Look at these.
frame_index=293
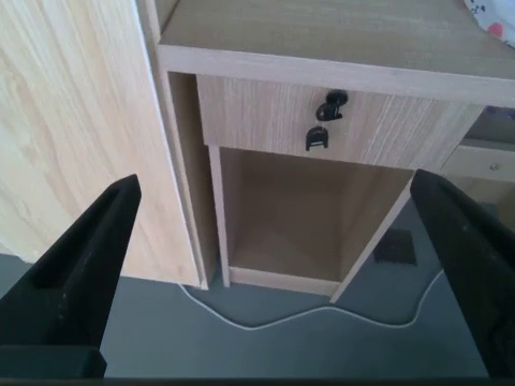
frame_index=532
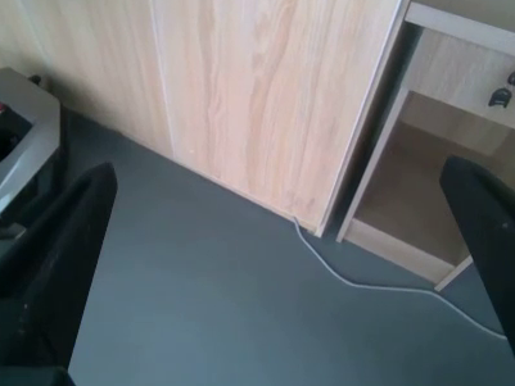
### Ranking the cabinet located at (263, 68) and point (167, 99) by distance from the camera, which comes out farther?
It would be point (167, 99).

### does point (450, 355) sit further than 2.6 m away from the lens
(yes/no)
no

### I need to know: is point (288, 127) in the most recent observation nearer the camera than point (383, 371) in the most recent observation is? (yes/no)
yes

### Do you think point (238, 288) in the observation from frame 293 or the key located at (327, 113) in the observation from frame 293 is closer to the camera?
The key located at (327, 113) in the observation from frame 293, I think.

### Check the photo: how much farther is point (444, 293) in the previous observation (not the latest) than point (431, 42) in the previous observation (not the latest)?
It's 0.621 m farther away.

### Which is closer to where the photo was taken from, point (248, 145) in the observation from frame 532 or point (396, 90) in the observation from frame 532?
That's point (396, 90) in the observation from frame 532.

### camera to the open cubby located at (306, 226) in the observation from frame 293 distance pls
It's about 0.922 m away.

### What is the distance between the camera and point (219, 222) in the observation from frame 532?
Close to 1.223 m.

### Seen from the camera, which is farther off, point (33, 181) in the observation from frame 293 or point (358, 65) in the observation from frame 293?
Point (33, 181) in the observation from frame 293 is deeper.

